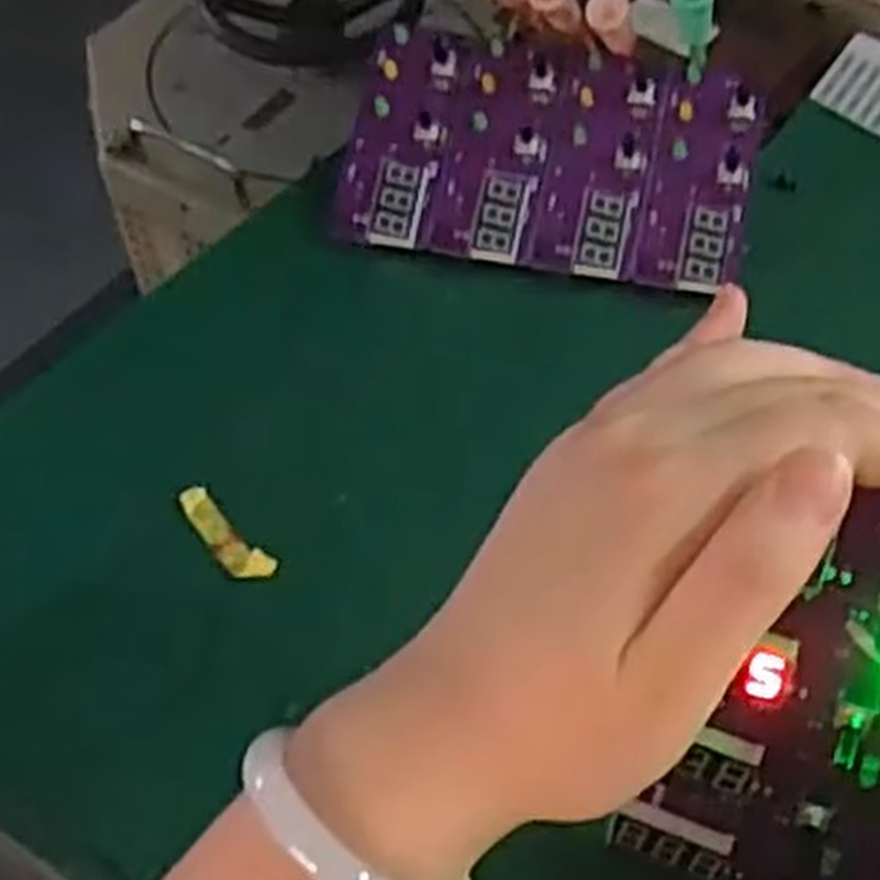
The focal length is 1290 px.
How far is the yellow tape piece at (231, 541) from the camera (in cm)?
49.8
